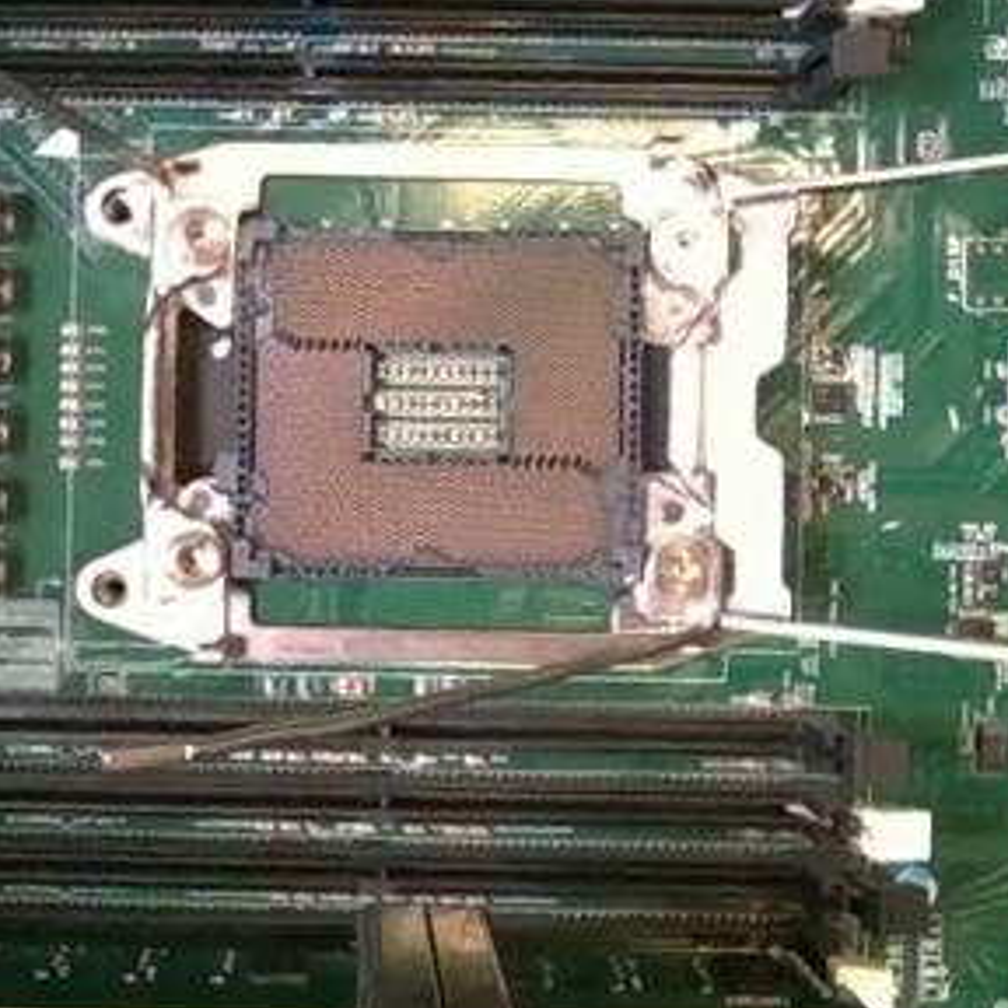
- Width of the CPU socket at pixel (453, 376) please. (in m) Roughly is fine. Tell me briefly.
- For the CPU socket at pixel (453, 376), the width is 0.09 metres.
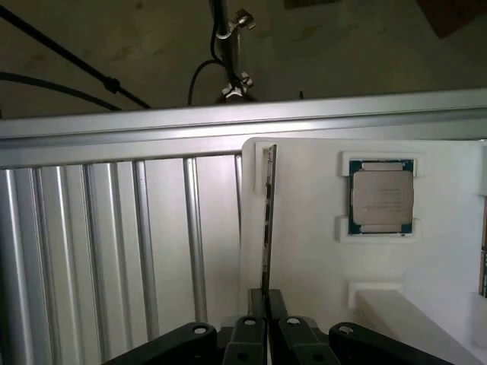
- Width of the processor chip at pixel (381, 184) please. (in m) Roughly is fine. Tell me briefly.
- For the processor chip at pixel (381, 184), the width is 0.04 metres.
